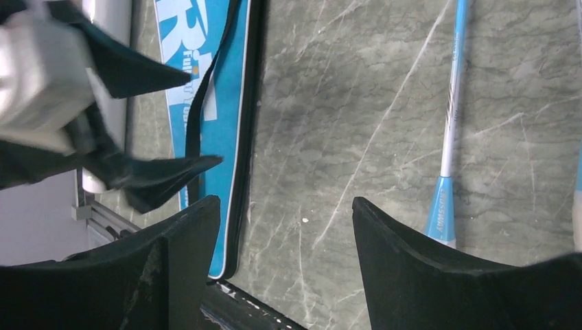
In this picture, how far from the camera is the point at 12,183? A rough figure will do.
8 inches
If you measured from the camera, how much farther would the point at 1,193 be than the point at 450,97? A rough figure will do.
15 inches
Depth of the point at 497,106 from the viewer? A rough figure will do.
8 inches
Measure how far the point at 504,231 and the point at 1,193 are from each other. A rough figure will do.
33 inches
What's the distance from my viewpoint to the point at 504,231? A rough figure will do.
9 inches
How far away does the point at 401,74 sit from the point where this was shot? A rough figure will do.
10 inches
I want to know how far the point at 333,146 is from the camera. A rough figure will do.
12 inches
